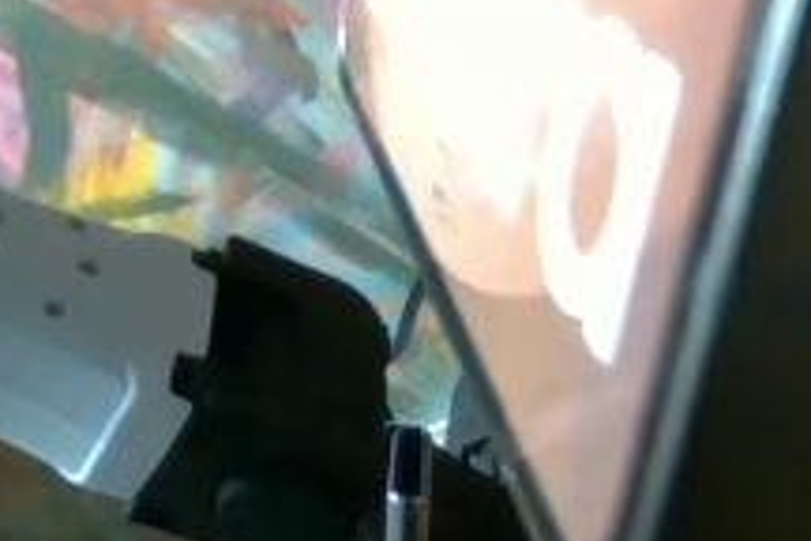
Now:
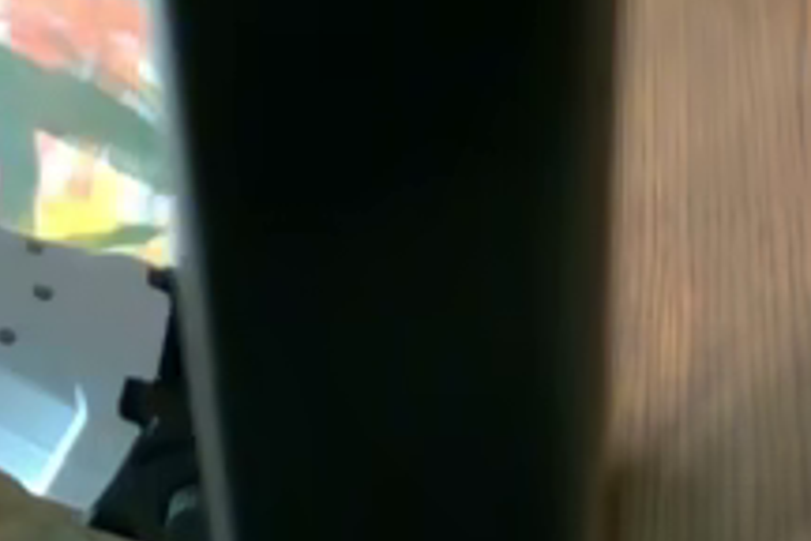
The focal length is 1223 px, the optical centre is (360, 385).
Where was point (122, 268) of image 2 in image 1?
[166, 247]
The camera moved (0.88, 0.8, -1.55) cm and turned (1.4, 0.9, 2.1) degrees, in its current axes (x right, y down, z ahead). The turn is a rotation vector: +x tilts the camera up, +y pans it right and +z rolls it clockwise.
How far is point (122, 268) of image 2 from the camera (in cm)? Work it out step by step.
Match in image 1: (166, 247)
Lens distortion: small
Corrected for the turn = (166, 247) rotated by (-1.4, -0.9, -2.1) degrees = (142, 284)
Shift in x = 142 - 122 = 20 px
Pixels from centre = 142 - 360 = -218 px
Depth = (focal length · move right - pixels from centre · move ahead) / shift = (1223 · 0.88 - (-218) · (-1.55)) / 20 = (1076.24 - 337.9) / 20 = 738.34 / 20 = 36.9 cm
